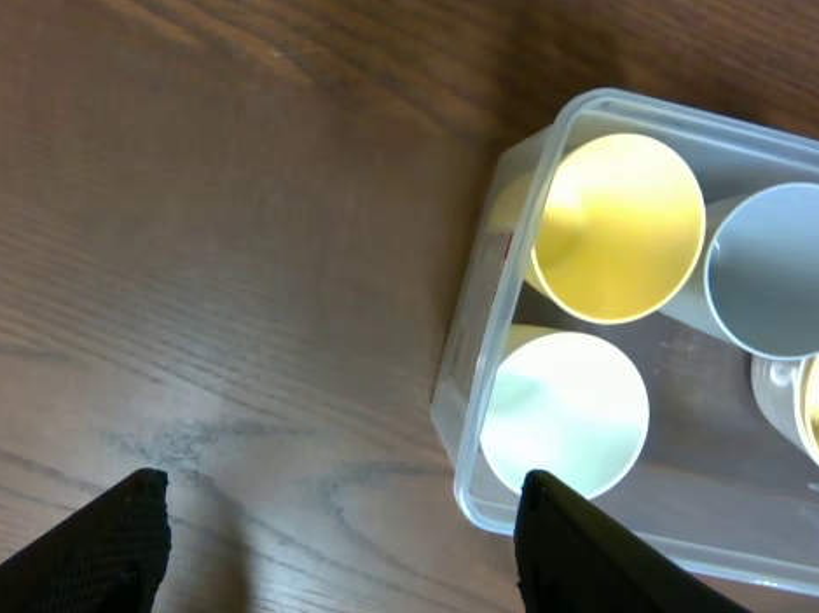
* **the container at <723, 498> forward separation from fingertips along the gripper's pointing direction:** 19 centimeters.
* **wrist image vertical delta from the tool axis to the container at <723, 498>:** 20 centimeters down.
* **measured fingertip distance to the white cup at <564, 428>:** 18 centimeters.
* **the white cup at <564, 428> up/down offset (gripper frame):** 9 centimeters down.
